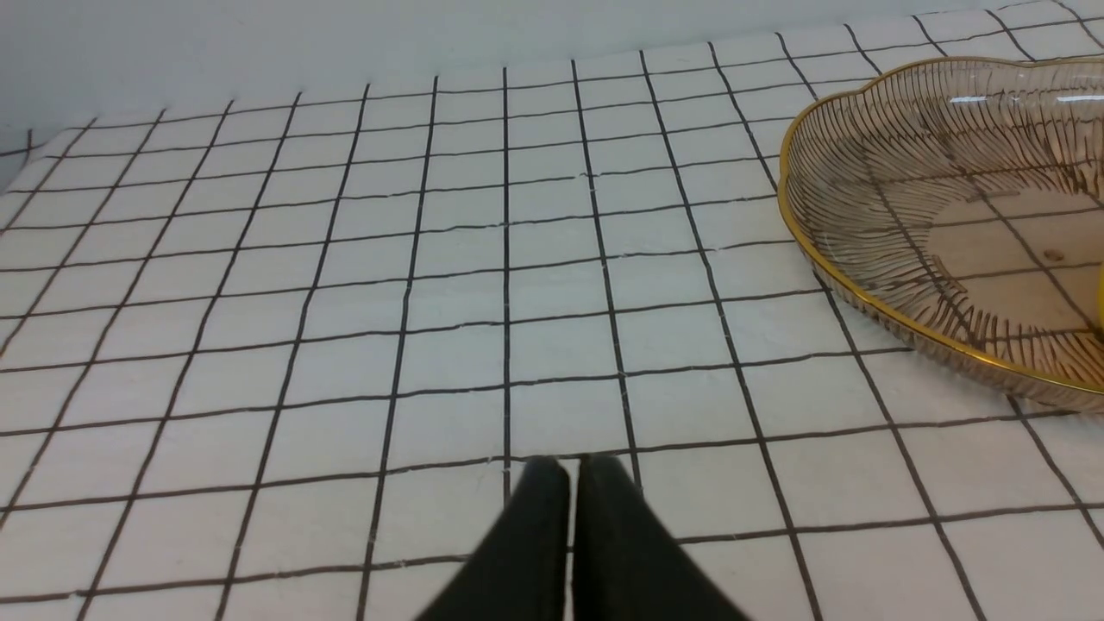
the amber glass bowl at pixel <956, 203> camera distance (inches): 15.6
